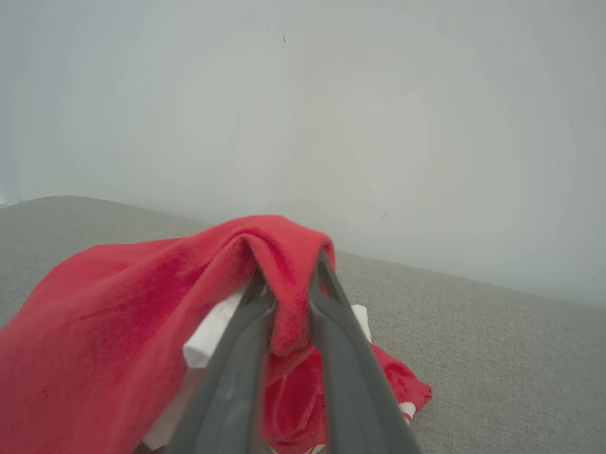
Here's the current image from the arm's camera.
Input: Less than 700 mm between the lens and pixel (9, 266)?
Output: Yep.
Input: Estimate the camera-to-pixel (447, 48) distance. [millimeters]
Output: 373 mm.
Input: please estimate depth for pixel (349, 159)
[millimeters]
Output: 471 mm.
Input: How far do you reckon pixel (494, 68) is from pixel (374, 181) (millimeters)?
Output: 204 mm.
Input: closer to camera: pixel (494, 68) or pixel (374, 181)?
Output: Pixel (494, 68).
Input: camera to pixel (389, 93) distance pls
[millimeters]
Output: 416 mm.
